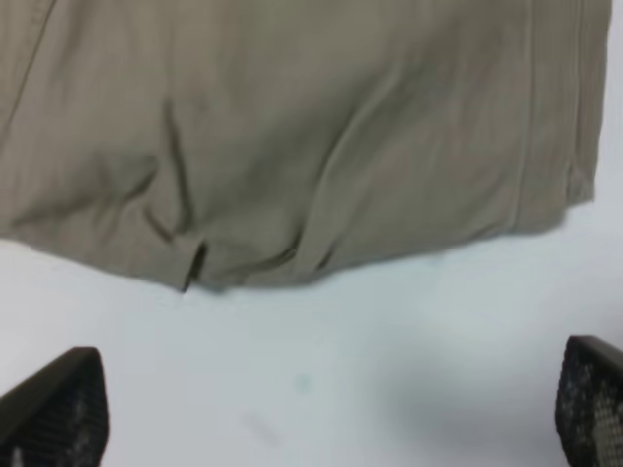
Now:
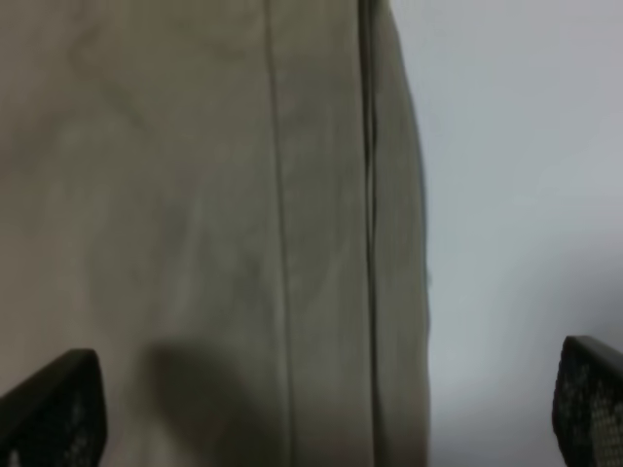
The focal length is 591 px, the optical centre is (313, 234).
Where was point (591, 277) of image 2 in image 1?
out of view
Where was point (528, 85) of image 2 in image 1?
out of view
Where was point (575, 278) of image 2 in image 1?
out of view
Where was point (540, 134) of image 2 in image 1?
out of view
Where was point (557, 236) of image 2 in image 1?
out of view
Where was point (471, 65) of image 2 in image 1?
out of view
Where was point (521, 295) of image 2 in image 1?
out of view
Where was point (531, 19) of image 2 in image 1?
out of view
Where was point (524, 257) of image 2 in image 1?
out of view
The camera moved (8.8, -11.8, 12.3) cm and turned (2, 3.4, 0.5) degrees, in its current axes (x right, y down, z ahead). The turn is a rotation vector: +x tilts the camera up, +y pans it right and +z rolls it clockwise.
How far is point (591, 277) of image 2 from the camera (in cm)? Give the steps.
Match in image 1: out of view, so can't triangulate
Depth by eye ≈ 16.3 cm
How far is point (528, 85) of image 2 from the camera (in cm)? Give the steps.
Match in image 1: out of view, so can't triangulate
Depth by eye ≈ 15.5 cm
